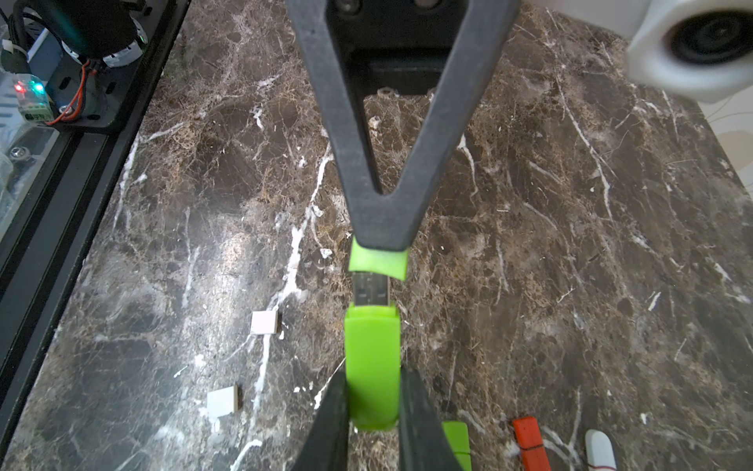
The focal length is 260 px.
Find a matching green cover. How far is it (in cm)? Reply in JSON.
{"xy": [379, 263], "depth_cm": 8.1}
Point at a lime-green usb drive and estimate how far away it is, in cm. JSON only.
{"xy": [371, 358], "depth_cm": 8.9}
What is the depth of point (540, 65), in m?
0.37
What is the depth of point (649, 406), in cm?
22.4
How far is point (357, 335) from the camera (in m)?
0.09
